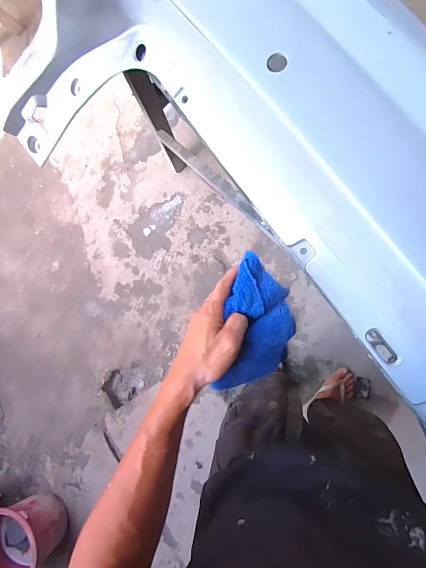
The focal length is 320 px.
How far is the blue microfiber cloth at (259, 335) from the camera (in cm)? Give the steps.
Edges: (252, 251), (230, 389)
Real size ≈ 17.2 cm
Apparent size = √((252 − 230)² + (389 − 251)²) = 140 px
Distance from the camera = focal length × real size / apparent size = 320 × 17.2 / 140 = 39.3 cm
